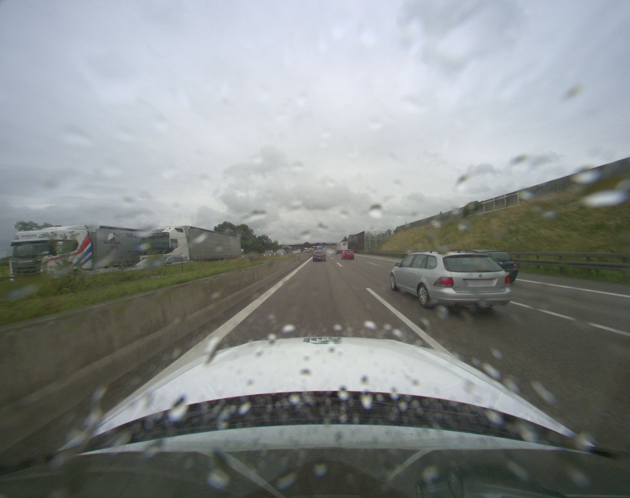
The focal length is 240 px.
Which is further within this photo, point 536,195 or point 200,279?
point 536,195

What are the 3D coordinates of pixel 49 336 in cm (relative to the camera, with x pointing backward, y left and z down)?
(-229, 262, 85)

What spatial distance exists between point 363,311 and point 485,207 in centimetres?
3903

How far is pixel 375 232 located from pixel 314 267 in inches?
2394

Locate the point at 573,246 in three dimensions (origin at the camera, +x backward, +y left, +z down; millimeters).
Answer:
(-16133, -17404, -69)

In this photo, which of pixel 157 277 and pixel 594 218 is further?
pixel 594 218

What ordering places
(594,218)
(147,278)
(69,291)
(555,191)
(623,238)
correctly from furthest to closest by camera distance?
(555,191)
(594,218)
(623,238)
(147,278)
(69,291)

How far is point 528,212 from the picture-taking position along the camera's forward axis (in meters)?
25.0

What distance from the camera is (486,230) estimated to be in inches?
1110

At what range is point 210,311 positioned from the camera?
5.28 metres

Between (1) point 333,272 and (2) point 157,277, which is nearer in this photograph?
(2) point 157,277

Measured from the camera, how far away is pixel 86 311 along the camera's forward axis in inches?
105

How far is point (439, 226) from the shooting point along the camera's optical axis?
4702 centimetres

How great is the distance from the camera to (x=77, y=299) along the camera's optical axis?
3.08 m

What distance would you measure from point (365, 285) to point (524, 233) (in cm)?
2076

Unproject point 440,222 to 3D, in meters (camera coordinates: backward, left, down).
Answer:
(-49.39, -25.36, -5.15)

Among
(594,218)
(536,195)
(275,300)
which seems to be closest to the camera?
(275,300)

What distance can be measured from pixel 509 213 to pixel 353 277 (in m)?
26.4

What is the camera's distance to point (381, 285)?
31.9ft

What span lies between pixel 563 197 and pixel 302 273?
2636 cm

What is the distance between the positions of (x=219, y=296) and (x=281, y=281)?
17.5 ft

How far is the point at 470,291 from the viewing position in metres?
4.14

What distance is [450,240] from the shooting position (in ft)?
110
